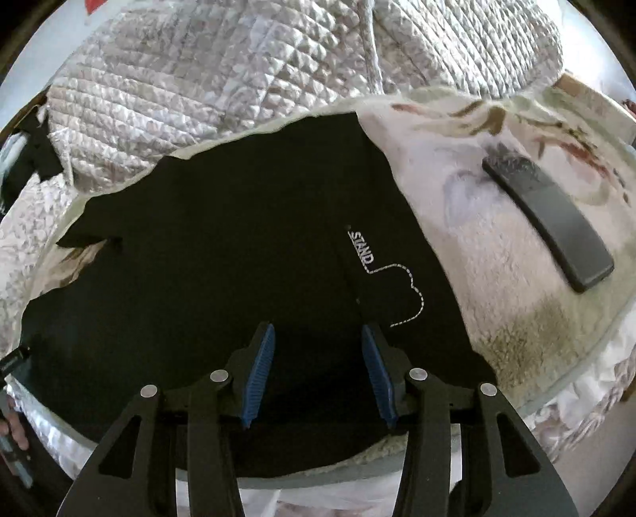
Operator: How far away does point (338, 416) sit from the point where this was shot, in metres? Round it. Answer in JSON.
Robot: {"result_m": 0.10}
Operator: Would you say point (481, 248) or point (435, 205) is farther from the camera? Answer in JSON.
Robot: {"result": "point (435, 205)"}
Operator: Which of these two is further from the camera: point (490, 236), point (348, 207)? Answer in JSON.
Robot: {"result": "point (348, 207)"}
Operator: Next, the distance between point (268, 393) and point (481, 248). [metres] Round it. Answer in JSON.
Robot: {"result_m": 0.16}
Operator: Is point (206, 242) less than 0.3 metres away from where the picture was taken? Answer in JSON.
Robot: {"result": true}
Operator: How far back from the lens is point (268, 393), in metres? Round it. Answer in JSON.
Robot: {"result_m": 0.11}
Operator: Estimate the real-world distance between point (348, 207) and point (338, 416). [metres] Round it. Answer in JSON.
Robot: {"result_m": 0.14}
